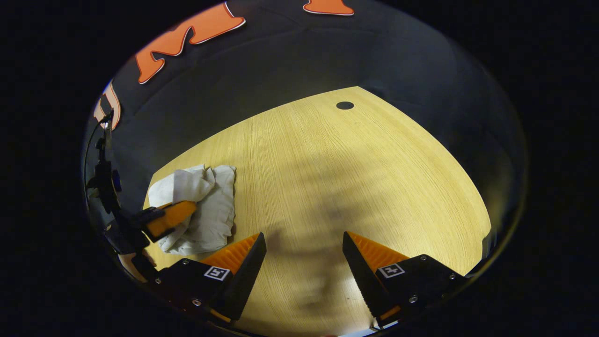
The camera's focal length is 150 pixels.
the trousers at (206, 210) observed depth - 25.6 cm
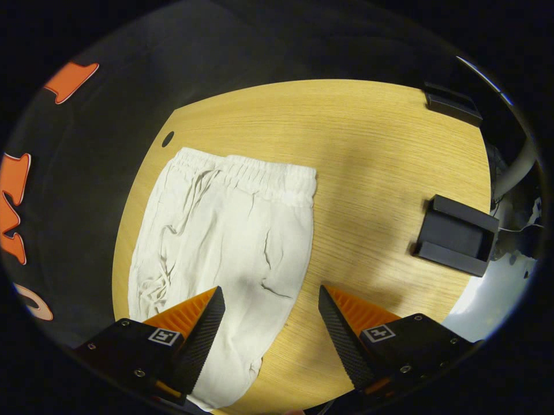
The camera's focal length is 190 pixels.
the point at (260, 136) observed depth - 23.6 cm
